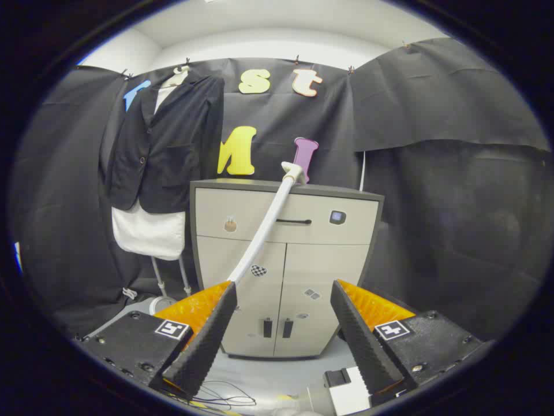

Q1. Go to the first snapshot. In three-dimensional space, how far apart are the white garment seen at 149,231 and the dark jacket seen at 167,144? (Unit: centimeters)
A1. 32.7

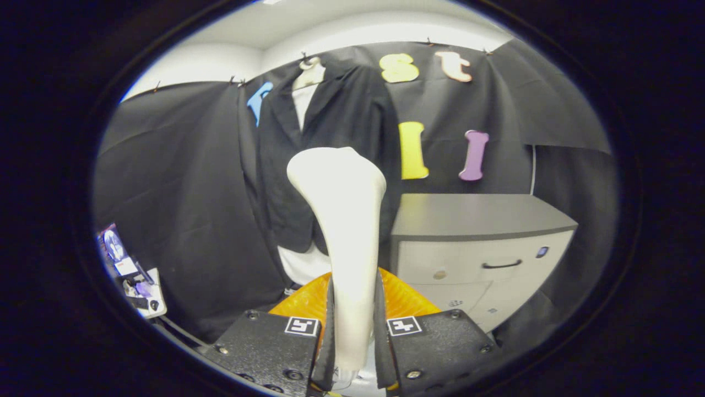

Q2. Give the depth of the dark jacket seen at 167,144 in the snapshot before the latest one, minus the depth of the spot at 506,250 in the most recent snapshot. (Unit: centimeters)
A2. 21.9

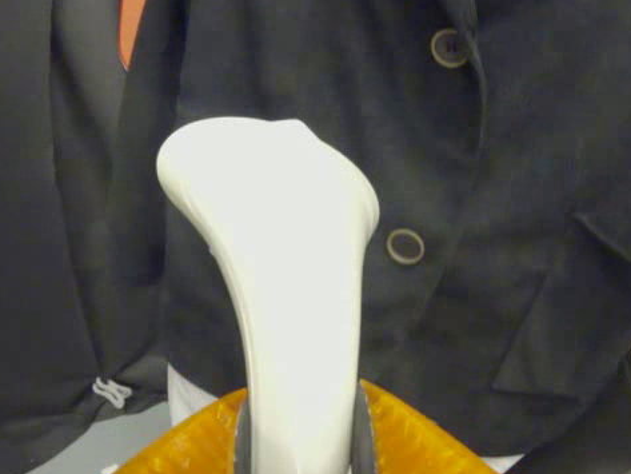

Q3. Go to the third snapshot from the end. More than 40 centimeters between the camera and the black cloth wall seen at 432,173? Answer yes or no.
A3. Yes.

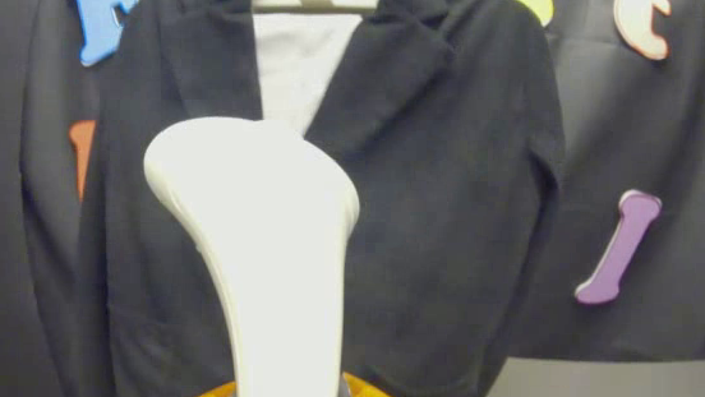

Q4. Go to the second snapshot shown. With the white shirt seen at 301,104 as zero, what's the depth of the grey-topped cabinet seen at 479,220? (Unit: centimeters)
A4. -6.4

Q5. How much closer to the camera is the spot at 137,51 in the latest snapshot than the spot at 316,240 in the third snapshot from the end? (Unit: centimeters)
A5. 15.2

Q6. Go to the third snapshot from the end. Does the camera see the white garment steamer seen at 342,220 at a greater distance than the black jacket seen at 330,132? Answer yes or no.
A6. No.

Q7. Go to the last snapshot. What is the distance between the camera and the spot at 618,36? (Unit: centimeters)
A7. 69.1

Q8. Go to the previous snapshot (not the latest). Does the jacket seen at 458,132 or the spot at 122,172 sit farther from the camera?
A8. spot at 122,172

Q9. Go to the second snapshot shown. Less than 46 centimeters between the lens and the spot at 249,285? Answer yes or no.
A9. No.

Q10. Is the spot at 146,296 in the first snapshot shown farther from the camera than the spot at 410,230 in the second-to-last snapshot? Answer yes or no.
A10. Yes.

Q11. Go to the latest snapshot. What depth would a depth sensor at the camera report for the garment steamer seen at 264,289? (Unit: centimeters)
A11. 12.8

